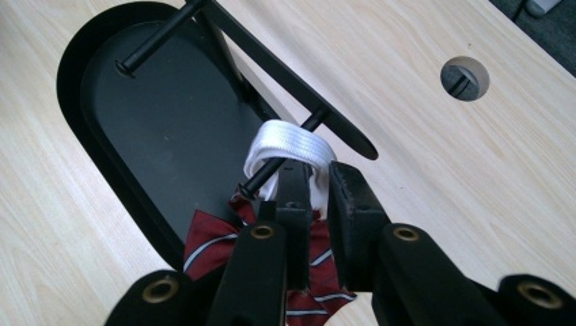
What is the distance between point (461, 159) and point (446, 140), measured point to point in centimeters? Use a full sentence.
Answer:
The vector from point (461, 159) to point (446, 140) has a length of 2.3 cm.
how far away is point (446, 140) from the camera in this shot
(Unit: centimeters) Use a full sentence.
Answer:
In this image, the depth of point (446, 140) is roughly 29.0 cm.
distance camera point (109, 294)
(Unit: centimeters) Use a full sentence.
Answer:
The depth of point (109, 294) is 27.0 cm.
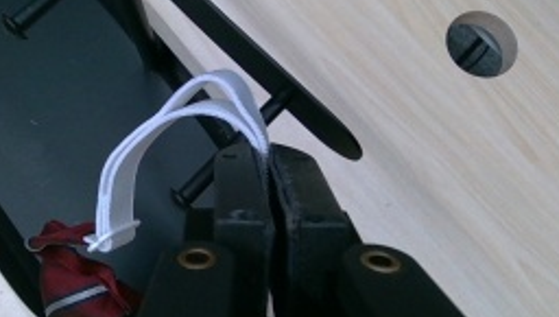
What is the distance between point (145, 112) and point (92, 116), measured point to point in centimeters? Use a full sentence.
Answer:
The vector from point (145, 112) to point (92, 116) has a length of 3.4 cm.
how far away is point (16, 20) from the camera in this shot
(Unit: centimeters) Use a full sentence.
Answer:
In this image, the depth of point (16, 20) is roughly 12.0 cm.
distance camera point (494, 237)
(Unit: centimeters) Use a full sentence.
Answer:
The depth of point (494, 237) is 32.2 cm.
